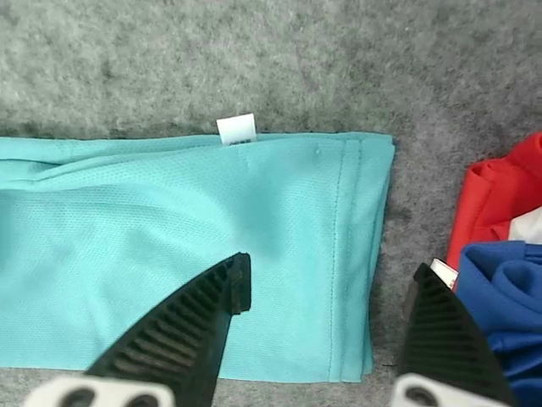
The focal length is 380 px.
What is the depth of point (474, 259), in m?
0.14
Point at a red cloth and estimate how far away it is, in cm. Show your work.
Pixel: (491, 199)
Opposite edges: (474, 163), (510, 223)
Size in pixels = √((510 - 474)² + (223 - 163)²) = 70 px
Actual size ≈ 2.9 cm
Distance = focal length · actual size / size in pixels = 380 · 2.9 / 70 = 15.7 cm
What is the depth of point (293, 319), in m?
0.21
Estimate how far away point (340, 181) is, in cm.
17.1
